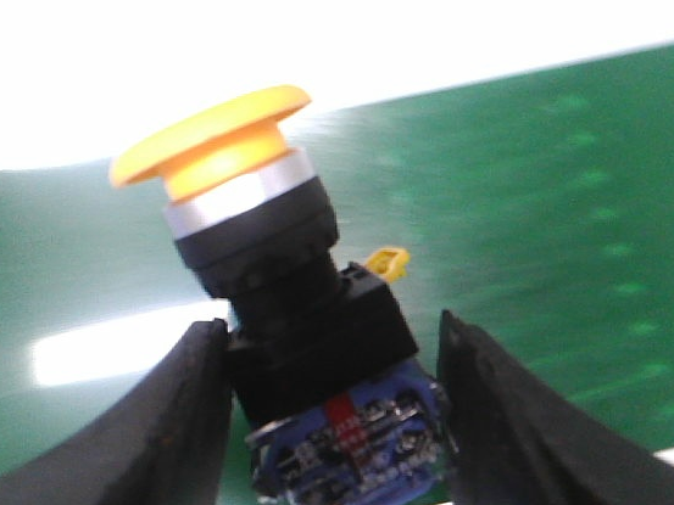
- excess range of pixel <544, 186> relative to pixel <549, 497>: 0.16 m
- camera depth of the button at <291, 329>: 0.11 m
- pixel <627, 197> distance from viewpoint: 0.24 m
- distance the button at <291, 329> to pixel <376, 220>: 0.12 m
- distance from camera to pixel <313, 73>: 0.25 m
